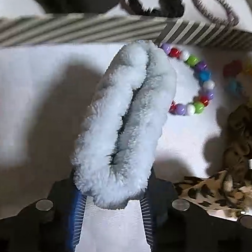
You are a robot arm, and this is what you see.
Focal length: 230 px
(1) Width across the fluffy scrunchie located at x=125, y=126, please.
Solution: It measures about 3.4 cm.
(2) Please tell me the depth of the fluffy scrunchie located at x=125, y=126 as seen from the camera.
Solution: 9.9 cm, roughly.
